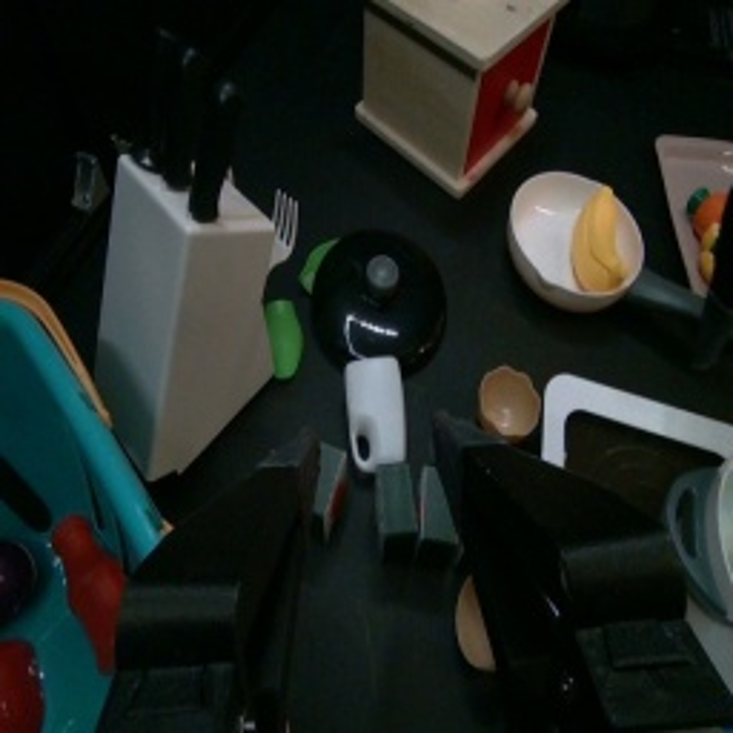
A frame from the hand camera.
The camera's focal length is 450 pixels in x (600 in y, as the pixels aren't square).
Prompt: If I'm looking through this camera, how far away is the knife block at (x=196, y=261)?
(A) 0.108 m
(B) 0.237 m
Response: (B) 0.237 m

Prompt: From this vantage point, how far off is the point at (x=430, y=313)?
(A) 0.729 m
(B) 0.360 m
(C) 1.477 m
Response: (B) 0.360 m

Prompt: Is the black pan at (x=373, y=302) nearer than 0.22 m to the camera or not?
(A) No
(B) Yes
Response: (A) No

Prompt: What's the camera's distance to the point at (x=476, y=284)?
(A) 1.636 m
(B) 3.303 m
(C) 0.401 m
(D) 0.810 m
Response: (C) 0.401 m

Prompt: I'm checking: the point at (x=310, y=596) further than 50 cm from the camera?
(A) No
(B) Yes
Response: (A) No

